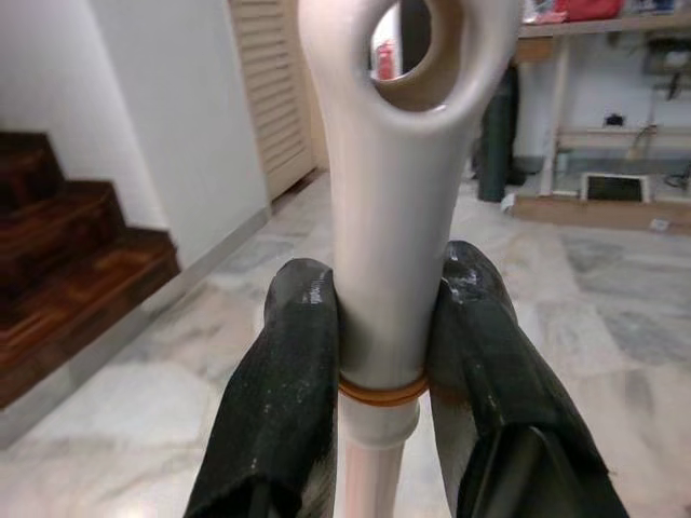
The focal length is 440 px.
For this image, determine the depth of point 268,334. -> 0.070 meters
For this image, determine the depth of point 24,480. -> 0.956 meters
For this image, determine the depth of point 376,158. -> 0.063 meters
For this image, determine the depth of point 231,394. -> 0.063 meters
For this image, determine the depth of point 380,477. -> 0.123 meters
